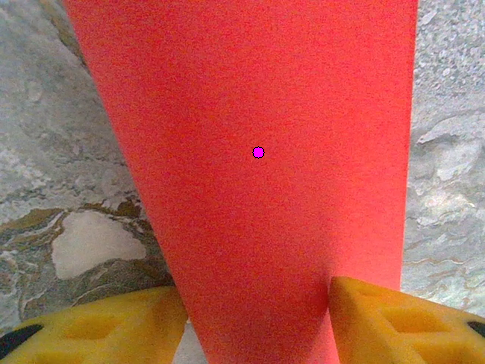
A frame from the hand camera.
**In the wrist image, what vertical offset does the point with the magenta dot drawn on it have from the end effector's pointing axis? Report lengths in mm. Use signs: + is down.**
-46

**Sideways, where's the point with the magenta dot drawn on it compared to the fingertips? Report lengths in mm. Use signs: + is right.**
+2

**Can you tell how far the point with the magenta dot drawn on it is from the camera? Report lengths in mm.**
75

